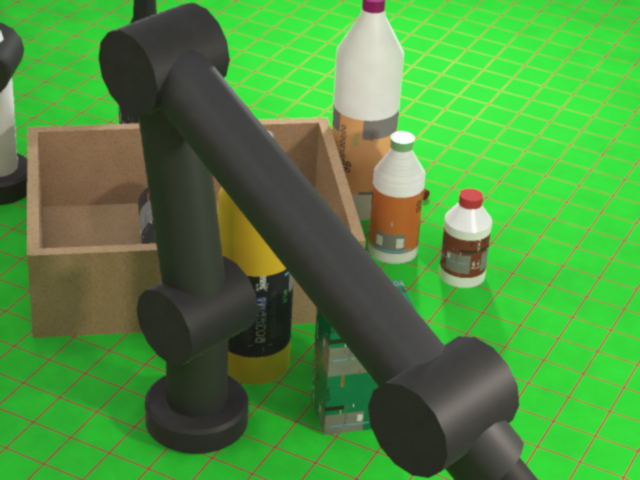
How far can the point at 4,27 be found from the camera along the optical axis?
82.70 inches

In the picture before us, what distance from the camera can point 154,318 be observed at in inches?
67.11

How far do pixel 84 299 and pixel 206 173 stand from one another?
34.7 centimetres

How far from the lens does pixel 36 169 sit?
6.634 feet

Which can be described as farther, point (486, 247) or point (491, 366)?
point (486, 247)

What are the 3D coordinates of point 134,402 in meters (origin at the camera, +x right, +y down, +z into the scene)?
(-0.213, 0.186, 1.839)

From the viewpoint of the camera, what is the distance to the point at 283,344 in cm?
186.6

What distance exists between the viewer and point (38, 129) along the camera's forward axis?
6.905 ft

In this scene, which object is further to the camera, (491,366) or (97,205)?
(97,205)

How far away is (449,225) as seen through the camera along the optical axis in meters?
2.024

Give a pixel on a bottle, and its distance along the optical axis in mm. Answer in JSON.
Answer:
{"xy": [366, 99], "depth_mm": 2078}

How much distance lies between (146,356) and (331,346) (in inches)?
11.06

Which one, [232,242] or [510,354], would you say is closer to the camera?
[232,242]

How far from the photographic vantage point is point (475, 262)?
204.1 cm

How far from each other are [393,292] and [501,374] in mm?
122

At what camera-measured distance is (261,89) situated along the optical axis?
2.475 m

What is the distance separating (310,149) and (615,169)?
46.6cm

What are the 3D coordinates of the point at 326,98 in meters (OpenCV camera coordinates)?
(0.010, -0.217, 2.461)
